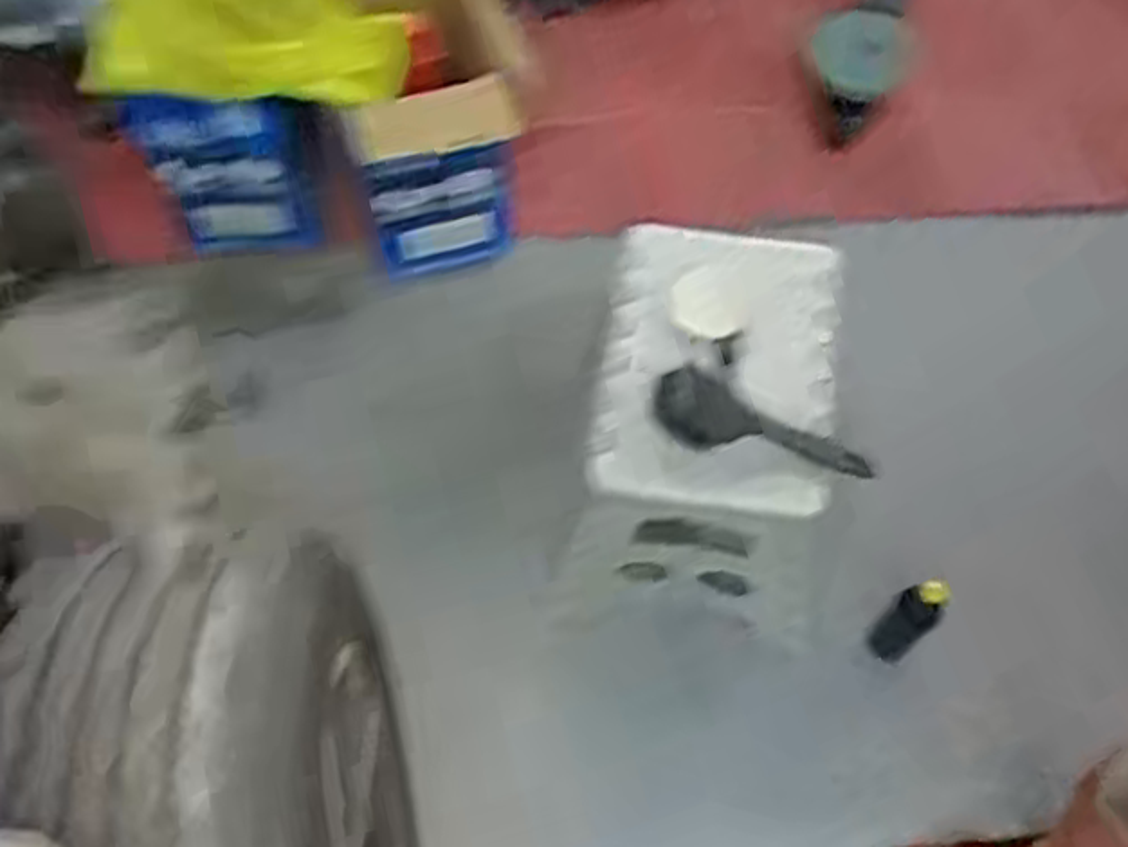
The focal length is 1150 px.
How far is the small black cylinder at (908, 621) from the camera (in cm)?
118.5
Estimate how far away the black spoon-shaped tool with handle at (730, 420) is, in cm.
105.5
